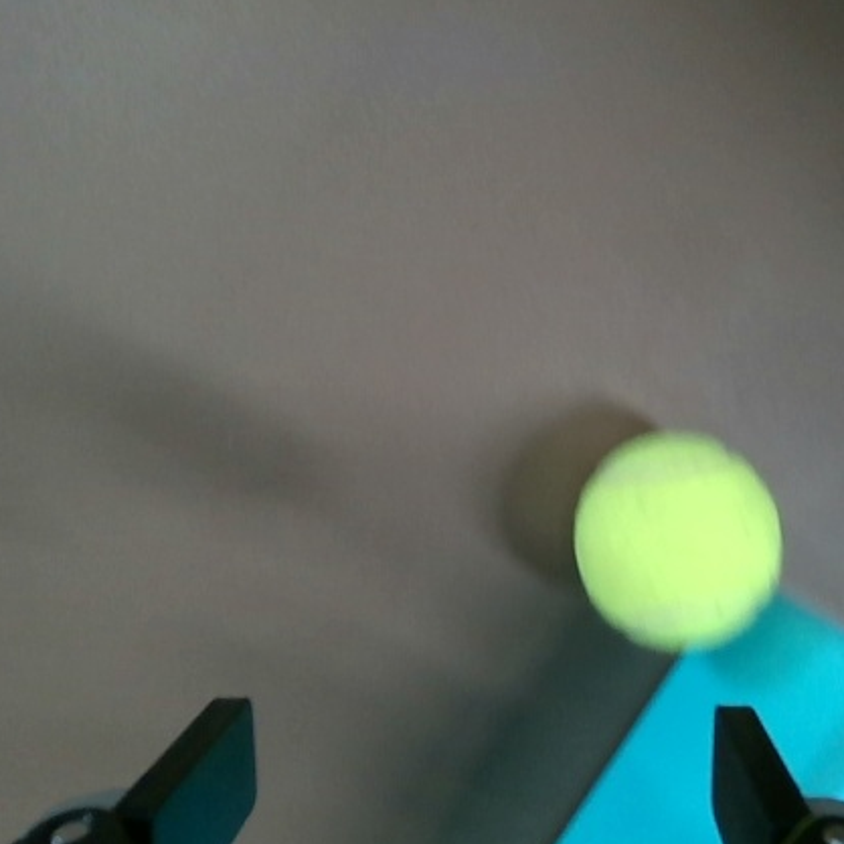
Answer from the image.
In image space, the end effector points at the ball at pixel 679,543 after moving up.
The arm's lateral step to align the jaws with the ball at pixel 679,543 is 5 centimeters right.
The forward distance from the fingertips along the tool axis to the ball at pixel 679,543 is 8 centimeters.
